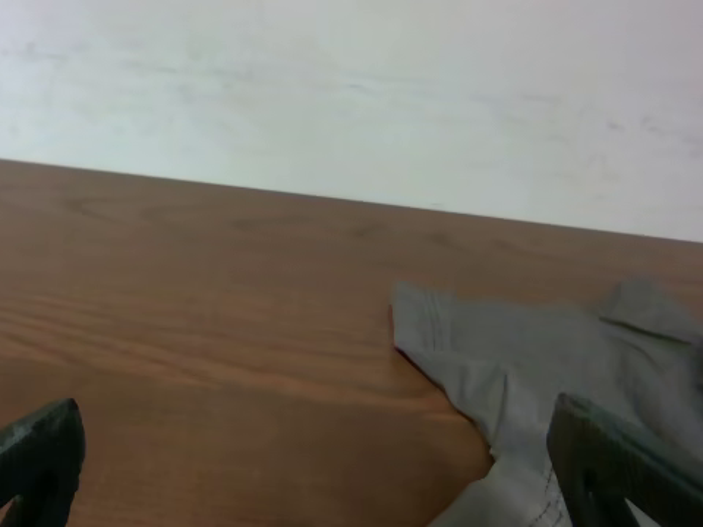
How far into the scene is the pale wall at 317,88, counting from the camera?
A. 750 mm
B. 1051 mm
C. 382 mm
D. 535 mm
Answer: D. 535 mm
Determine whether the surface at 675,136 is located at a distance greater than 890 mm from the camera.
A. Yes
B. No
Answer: B. No
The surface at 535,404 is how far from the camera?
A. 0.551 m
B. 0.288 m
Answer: B. 0.288 m
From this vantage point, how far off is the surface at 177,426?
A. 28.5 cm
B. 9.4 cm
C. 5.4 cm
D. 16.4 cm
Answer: A. 28.5 cm
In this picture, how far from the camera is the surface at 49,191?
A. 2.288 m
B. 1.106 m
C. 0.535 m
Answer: C. 0.535 m
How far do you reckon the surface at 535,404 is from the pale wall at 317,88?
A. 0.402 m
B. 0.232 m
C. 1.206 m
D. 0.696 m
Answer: A. 0.402 m
